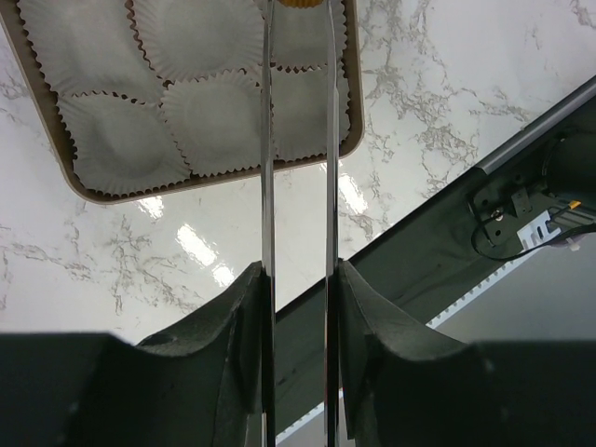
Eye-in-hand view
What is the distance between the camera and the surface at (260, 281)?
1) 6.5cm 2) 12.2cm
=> 2
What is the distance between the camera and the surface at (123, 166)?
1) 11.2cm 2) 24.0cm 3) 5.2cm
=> 2
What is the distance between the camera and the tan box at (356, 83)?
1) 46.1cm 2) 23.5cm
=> 2
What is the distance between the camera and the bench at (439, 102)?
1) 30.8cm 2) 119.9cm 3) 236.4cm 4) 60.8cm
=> 1
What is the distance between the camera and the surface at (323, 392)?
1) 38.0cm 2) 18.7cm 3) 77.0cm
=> 1
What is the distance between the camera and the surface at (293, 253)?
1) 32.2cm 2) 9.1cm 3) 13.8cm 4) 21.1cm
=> 1
